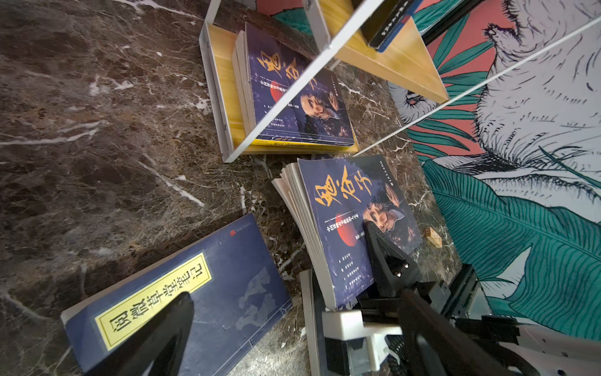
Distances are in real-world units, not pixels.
Measured point to point, point (396, 113) and point (125, 125) are 78.6 centimeters apart.
Between point (403, 119) and point (326, 313), the one lying at greater depth is point (403, 119).
The camera is separated from point (177, 241) by 23.8 centimeters.
